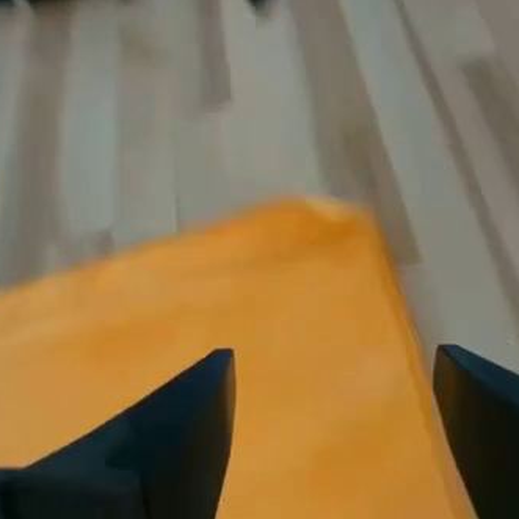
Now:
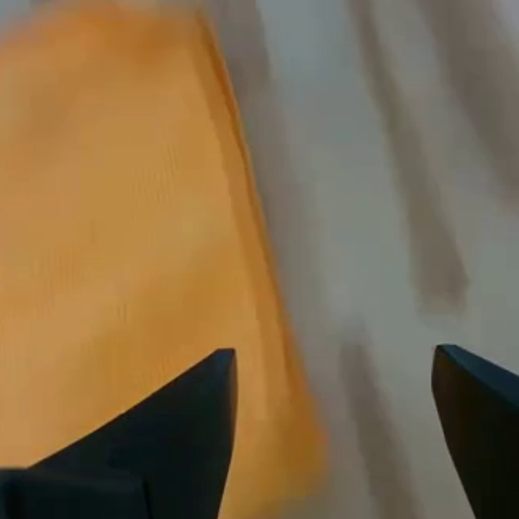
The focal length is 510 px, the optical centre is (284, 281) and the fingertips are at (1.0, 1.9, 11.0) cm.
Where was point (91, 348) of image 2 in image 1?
[303, 469]
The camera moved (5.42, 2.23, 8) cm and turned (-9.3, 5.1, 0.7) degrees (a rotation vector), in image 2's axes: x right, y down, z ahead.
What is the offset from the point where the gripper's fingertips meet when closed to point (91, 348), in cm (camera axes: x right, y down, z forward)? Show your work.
Same point in image 1: (303, 469)
Lens distortion: small
With the camera's turn undone = (303, 469) rotated by (9.3, -5.1, -0.7) degrees = (259, 380)
Disparity in x = 259 - 91 = 168 px
Pixels from centre = 259 - 284 = -25 px
Depth = (focal length * move right - pixels from centre * move ahead) / disparity = (510 * 5.42 - (-25) * 8) / 168 = (2764.2 - (-200)) / 168 = 2964.2 / 168 = 17.6 cm
Right of the camera = (x - centre x) * depth / focal length = (91 - 284) * 17.6 / 510 = -6.7 cm
Down from the camera = (y - centre y) * depth / focal length = (348 - 281) * 17.6 / 510 = 2.3 cm
From the fingertips = (right, down, depth) - fingertips = (-6.7, 2.3, 17.6) - (1.0, 1.9, 11.0) = (-7.7, 0.4, 6.6) cm
Between the fingers? no
